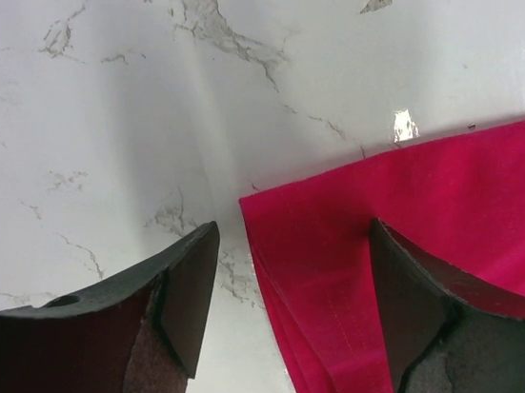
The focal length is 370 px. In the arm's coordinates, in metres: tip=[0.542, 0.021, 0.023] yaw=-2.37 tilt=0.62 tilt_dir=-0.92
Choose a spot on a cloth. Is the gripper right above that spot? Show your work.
Cloth: at (496, 201)
Spot straight below the gripper: (291, 230)
Gap right in the picture ~ 0.084 m
Gap up in the picture ~ 0.010 m
Picture right, in the arm's axes = (cos(yaw), sin(yaw)) = (cos(-2.37), sin(-2.37)) = (-0.717, -0.697)
Picture up, in the arm's axes = (-sin(yaw), cos(yaw)) = (0.697, -0.717)
Move = gap right * picture right + gap up * picture up = 0.084 * (-0.717, -0.697) + 0.010 * (0.697, -0.717) = (-0.053, -0.066) m
Goal = tip + move = (0.542, 0.021) + (-0.053, -0.066) = (0.489, -0.045) m
Distance to move = sqrt((-0.053)**2 + (-0.066)**2) = 0.085 m
Lined up (within 0.02 m)? 0.085 >= 0.02, so no
